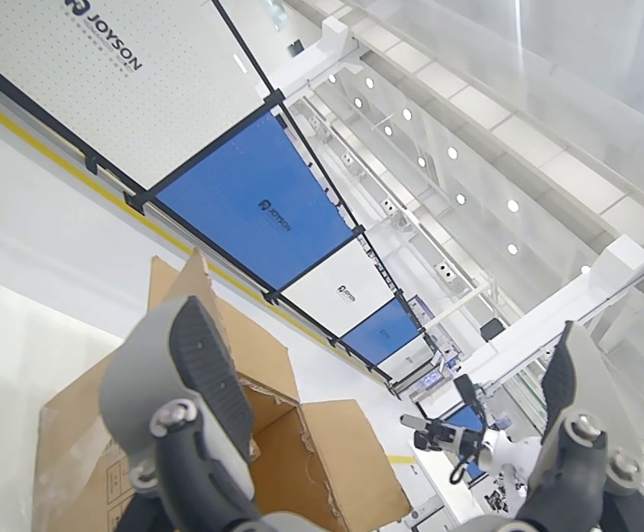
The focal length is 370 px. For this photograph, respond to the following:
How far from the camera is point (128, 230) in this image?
232.8 cm

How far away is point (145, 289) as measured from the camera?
2043 millimetres

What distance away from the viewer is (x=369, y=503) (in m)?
0.527

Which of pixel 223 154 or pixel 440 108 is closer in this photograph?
pixel 223 154

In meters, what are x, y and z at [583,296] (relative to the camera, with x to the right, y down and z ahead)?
(4.053, 0.450, 5.066)

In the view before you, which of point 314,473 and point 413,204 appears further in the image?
point 413,204

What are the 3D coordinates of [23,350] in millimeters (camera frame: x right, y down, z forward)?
(-358, 102, 475)

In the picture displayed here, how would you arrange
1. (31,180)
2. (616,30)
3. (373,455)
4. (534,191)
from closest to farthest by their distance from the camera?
(373,455), (31,180), (616,30), (534,191)

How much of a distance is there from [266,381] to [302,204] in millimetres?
2737

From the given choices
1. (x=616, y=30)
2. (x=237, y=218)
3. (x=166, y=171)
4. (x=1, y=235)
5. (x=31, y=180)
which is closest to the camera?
(x=1, y=235)

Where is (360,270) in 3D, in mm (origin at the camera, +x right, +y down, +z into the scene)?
(426, 46, 4052)

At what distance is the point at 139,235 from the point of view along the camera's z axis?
2412 mm

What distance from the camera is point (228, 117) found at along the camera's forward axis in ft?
8.168

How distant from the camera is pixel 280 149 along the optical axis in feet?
9.126

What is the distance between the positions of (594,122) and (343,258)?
4359 mm

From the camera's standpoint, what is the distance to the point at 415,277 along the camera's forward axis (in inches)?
295.72

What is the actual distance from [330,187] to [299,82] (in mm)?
5658

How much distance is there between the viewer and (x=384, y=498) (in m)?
0.553

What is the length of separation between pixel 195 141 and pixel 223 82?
404 millimetres

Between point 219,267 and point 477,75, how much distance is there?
19.858 ft

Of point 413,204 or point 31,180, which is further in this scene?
point 413,204

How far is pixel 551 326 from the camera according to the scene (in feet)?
17.054

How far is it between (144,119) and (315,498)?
237.8 centimetres
